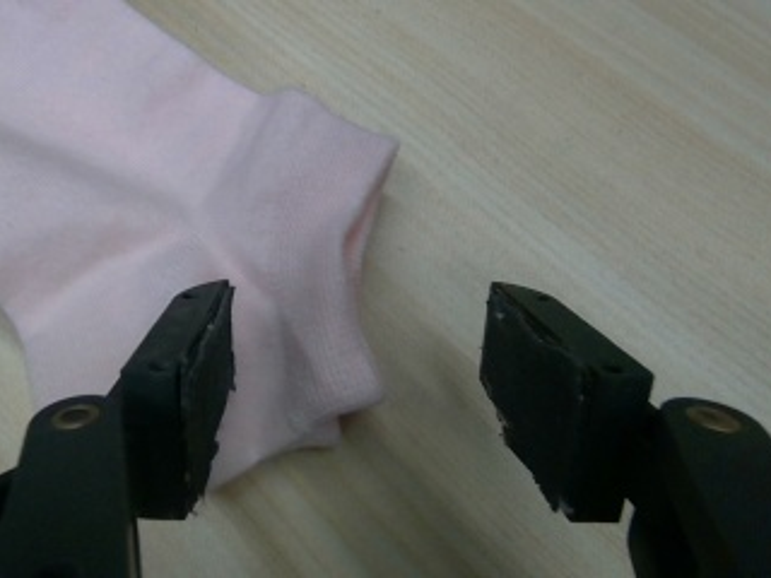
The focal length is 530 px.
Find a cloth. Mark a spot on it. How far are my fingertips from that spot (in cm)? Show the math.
Where the fingertips would meet: at (353, 319), depth ≈ 11.2 cm
Cloth: at (112, 181), depth ≈ 13.0 cm
Forward = object depth − fingertip depth = 13.0 − 11.2 = 1.8 cm
Right of the fingertips ≈ -5.9 cm
Down from the fingertips ≈ -3.3 cm
Total distance = √(forward² + right² + down²) = √(1.8² + (-5.9)² + (-3.3)²) = 7.0 cm
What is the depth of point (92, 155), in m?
0.132
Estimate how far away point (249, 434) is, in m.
0.117
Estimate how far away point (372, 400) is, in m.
0.115
